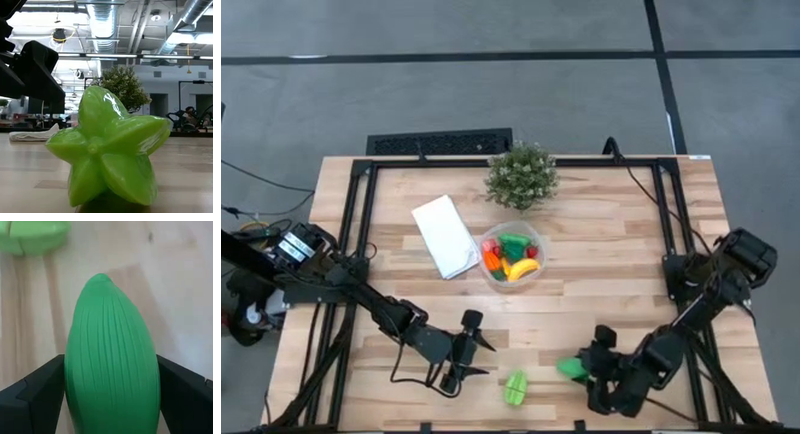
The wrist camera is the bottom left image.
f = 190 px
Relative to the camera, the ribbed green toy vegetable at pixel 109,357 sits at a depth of 80 mm.
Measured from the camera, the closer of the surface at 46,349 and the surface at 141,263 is the surface at 46,349.
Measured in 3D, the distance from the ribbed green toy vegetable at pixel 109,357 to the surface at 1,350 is 104 mm.
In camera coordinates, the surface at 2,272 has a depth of 173 mm.
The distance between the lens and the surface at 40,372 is 78 mm.
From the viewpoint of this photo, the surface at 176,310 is 146 mm away.
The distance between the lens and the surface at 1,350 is 143 mm.
